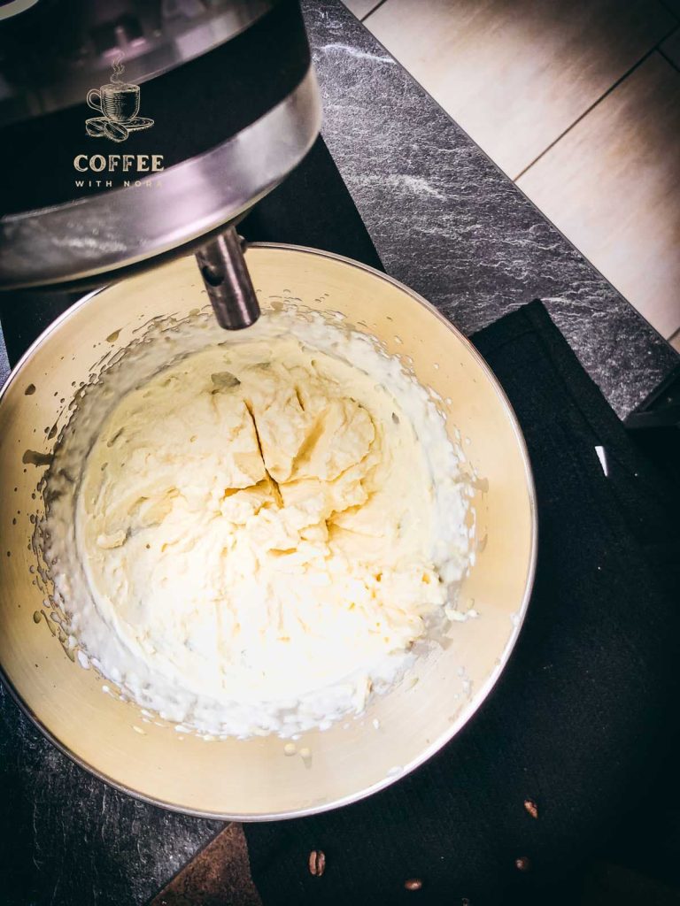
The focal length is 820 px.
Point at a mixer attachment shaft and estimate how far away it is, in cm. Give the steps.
Position in the image: (228, 280)
Edges: (217, 236), (240, 329)
Size in pixels = sqrt((240 - 217)**2 + (329 - 236)**2) = 96 px
Actual size ~ 4.0 cm
Depth = focal length * actual size / size in pixels = 820 * 4.0 / 96 = 34.2 cm
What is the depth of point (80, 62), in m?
0.26
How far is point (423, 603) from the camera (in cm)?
47.8
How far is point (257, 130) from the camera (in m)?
0.27
